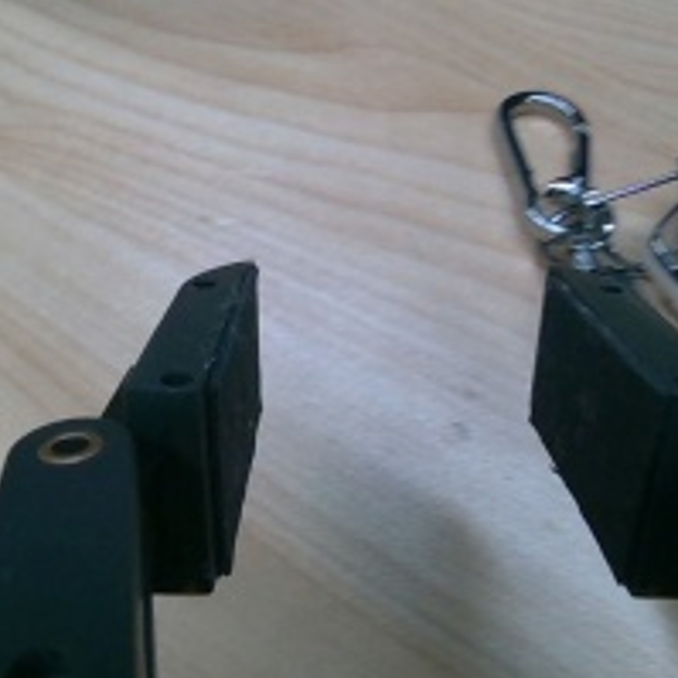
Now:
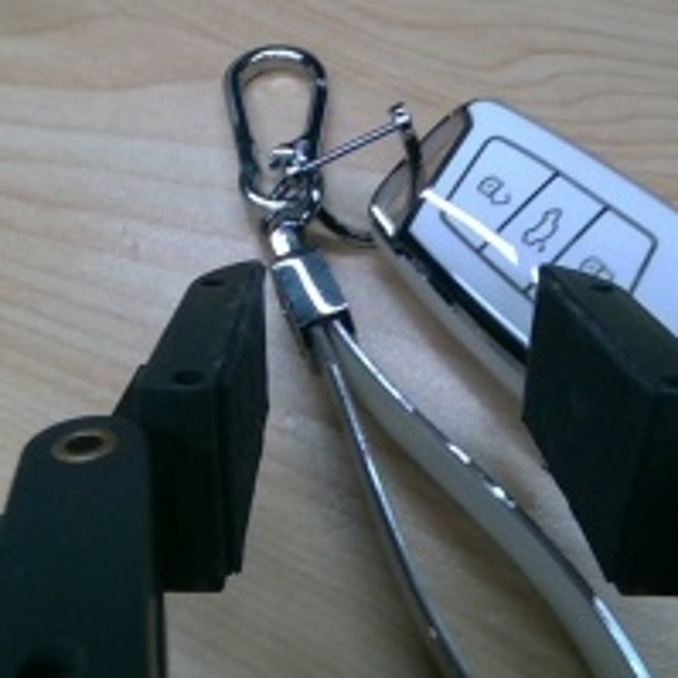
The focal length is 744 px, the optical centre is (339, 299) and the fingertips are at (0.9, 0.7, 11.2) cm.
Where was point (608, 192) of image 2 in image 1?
out of view
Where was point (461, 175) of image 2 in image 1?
out of view
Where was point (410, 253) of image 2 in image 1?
out of view
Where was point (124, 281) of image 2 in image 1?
[413, 278]
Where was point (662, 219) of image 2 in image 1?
out of view
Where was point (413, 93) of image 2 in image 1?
[659, 148]
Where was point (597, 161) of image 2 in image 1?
out of view
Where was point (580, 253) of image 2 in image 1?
out of view
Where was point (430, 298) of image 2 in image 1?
out of view
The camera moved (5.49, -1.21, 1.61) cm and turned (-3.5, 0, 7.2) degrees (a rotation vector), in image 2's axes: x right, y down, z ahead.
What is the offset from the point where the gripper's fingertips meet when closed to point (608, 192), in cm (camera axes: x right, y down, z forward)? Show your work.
Same point in image 1: out of view, so can't triangulate
Depth: about 12.2 cm
Right of the camera = (x - centre x) * depth / focal length = (608 - 339) * 12.2 / 744 = 4.4 cm
Down from the camera = (y - centre y) * depth / focal length = (192 - 299) * 12.2 / 744 = -1.8 cm
From the fingertips = (right, down, depth) - fingertips = (4.4, -1.8, 12.2) - (0.9, 0.7, 11.2) = (3.5, -2.5, 1.0) cm
Between the fingers? no
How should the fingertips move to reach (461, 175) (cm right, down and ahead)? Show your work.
Same point in image 1: out of view, so can't triangulate
Depth: about 12.7 cm
Right of the camera = (x - centre x) * depth / focal length = (461 - 339) * 12.7 / 744 = 2.1 cm
Down from the camera = (y - centre y) * depth / focal length = (175 - 299) * 12.7 / 744 = -2.1 cm
From the fingertips = (right, down, depth) - fingertips = (2.1, -2.1, 12.7) - (0.9, 0.7, 11.2) = (1.2, -2.8, 1.5) cm
Between the fingers? no
